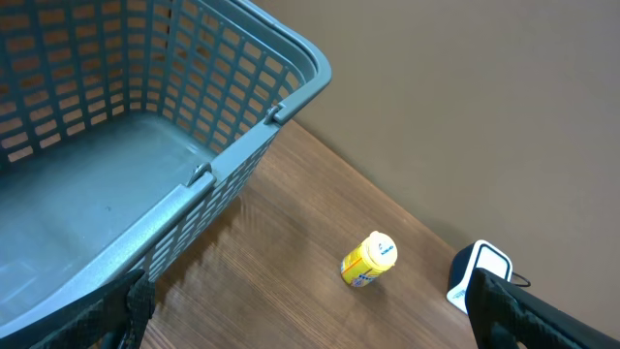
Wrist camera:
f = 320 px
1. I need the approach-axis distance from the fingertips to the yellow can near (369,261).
298 mm.
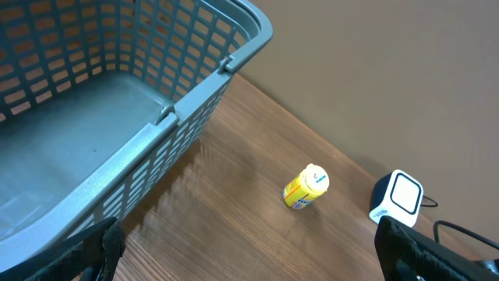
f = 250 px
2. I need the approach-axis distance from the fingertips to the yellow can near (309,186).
311 mm.
